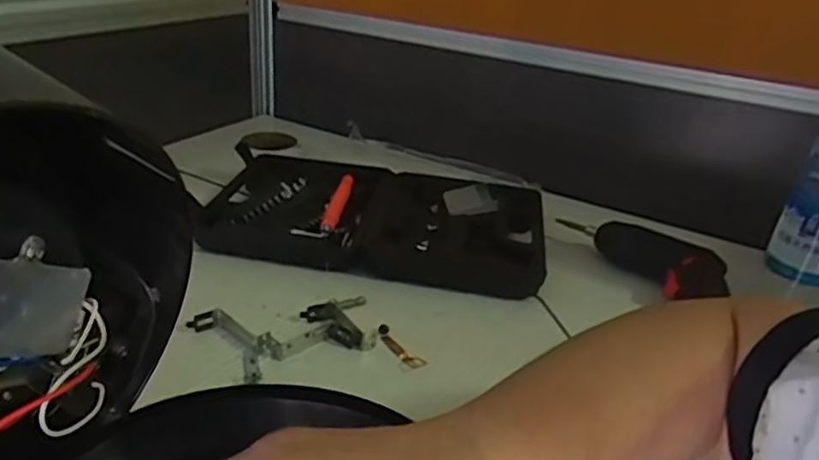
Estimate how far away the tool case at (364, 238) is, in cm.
66.4
